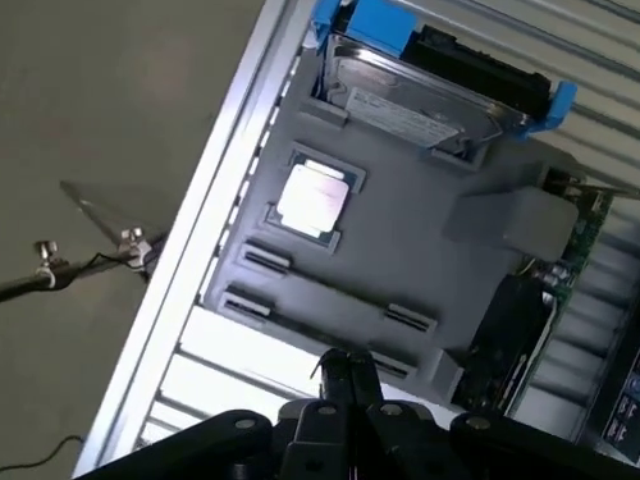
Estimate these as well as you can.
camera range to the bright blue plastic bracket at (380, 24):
21cm
